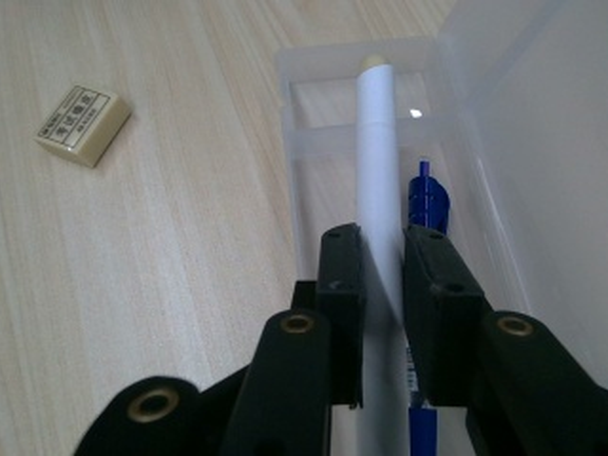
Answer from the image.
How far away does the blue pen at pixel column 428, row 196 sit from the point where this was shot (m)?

0.163 m.

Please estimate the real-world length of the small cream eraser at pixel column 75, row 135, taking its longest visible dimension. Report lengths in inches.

1.3 in.

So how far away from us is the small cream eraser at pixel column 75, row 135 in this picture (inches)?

6.6 in.

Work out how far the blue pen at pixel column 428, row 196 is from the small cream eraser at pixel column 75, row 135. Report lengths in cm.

14.5 cm.

